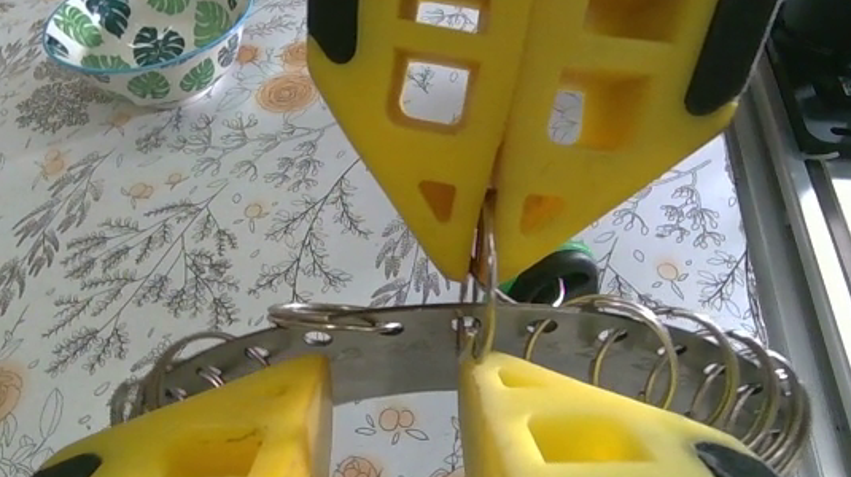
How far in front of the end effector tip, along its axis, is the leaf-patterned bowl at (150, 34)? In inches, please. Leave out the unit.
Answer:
13.4
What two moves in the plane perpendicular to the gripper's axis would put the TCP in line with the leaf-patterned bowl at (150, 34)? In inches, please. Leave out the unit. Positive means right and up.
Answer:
-6.3, -1.4
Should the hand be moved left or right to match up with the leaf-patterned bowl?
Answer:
left
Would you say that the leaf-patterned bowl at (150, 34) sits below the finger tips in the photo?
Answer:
no
